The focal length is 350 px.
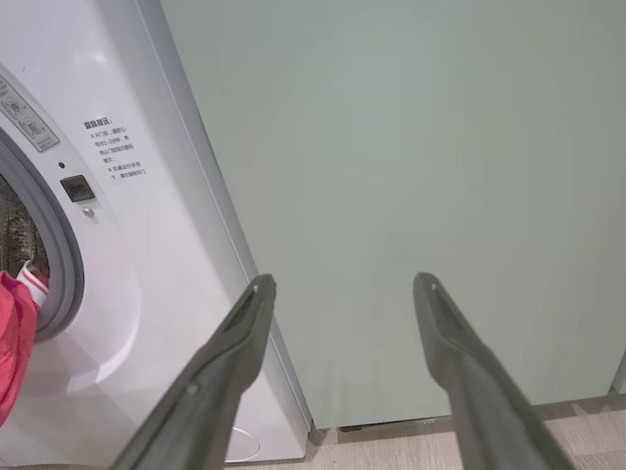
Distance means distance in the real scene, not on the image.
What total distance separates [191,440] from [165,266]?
307mm

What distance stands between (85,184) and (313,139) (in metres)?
0.212

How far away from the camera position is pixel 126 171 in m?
0.298

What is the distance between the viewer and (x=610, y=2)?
0.225m

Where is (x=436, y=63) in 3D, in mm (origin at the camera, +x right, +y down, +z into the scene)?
(92, -127, 254)

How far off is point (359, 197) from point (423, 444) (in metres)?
0.452

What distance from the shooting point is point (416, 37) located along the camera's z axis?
0.811ft

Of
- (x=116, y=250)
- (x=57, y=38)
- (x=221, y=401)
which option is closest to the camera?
(x=221, y=401)

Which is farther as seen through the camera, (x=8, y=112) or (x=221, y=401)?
(x=8, y=112)

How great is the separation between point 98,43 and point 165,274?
19.6cm

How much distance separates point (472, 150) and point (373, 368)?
0.283 meters

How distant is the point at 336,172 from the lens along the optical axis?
30.0 centimetres

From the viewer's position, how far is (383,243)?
0.331 m

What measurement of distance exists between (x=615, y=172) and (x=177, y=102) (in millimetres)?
379

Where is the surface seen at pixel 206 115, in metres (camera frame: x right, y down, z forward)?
(-0.083, -0.094, 0.285)

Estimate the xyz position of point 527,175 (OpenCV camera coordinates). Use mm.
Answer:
(189, -53, 289)

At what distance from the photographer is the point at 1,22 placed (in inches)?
9.85

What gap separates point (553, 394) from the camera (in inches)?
17.05

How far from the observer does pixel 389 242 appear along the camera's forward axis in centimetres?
32.9

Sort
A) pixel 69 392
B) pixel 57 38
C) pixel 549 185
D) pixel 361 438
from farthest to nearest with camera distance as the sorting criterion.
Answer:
pixel 361 438 → pixel 69 392 → pixel 549 185 → pixel 57 38

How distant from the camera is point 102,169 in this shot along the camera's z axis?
0.977 feet

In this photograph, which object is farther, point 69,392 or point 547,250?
point 69,392
